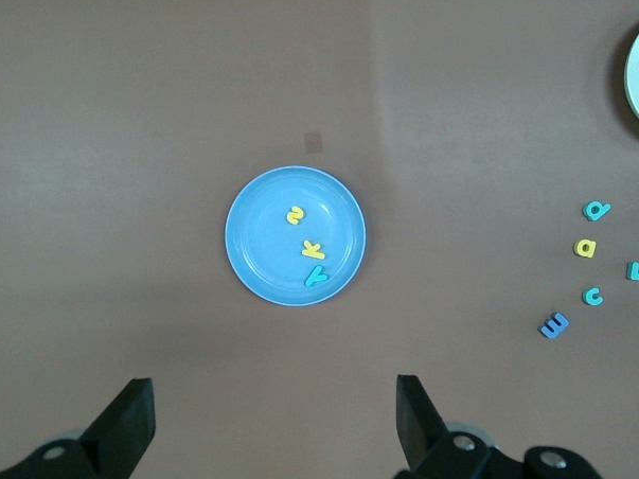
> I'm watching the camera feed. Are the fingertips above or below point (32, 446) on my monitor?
above
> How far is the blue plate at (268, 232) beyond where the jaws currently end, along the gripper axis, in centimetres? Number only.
43.4
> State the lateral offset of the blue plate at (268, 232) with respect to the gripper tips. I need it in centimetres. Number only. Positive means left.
4.0
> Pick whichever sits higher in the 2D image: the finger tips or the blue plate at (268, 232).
the blue plate at (268, 232)
